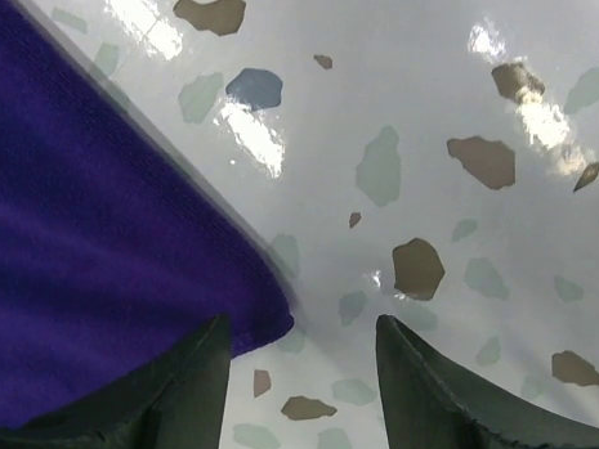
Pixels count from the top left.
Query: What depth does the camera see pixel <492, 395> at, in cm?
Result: approx. 8.4 cm
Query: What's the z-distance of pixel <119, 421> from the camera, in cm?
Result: approx. 7.0 cm
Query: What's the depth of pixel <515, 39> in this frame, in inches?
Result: approx. 5.0 in
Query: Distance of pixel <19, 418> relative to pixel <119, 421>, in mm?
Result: approx. 174 mm
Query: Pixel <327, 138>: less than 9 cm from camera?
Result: no
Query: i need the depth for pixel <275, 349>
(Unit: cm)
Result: approx. 17.6 cm
